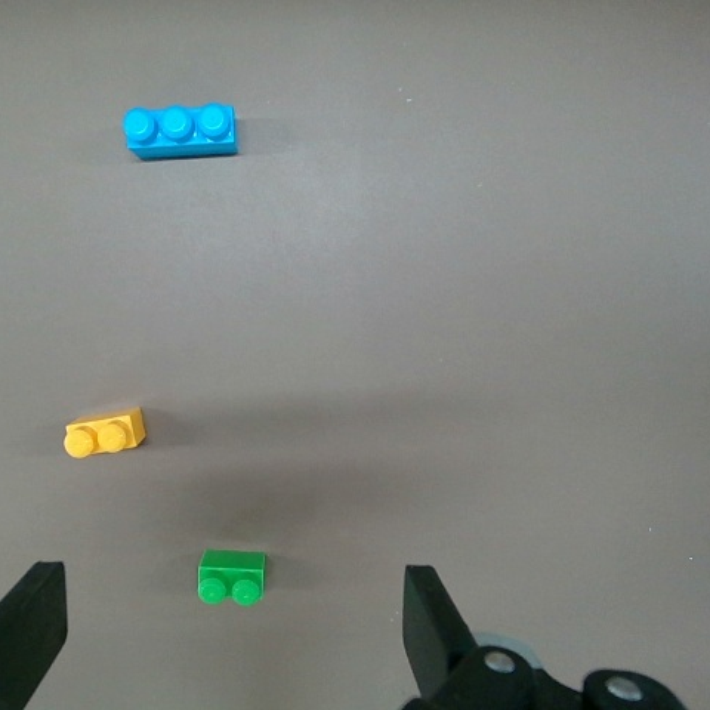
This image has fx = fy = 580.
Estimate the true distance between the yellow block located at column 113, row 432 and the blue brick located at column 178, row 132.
27.1 cm

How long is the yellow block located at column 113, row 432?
7.3 cm

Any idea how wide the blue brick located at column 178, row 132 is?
4.3 cm

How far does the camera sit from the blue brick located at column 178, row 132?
48.9 cm

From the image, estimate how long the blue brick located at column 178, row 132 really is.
9.2 cm

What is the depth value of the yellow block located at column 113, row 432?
52.2 cm

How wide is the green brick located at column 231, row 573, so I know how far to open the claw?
6.2 cm

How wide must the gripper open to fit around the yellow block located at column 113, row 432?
3.4 cm

